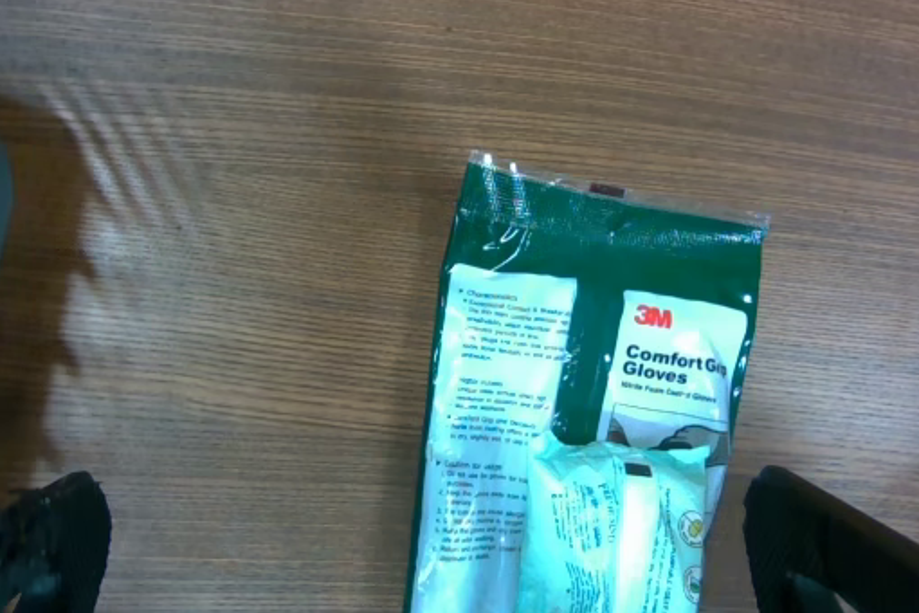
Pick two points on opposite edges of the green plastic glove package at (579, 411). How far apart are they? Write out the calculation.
Real size ≈ 12.7 cm
Endpoints: (431, 383), (730, 441)
Size in pixels = sqrt((730 - 431)^2 + (441 - 383)^2) = 305 px
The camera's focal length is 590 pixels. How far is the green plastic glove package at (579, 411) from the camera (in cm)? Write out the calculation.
Distance = focal length * real size / size in pixels = 590 * 12.7 / 305 = 24.6 cm
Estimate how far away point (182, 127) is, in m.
0.237
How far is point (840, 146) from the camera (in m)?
0.272
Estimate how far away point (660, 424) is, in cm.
24.0
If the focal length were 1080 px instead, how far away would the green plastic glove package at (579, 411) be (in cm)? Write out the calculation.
Distance = focal length * real size / size in pixels = 1080 * 12.7 / 305 = 45.0 cm
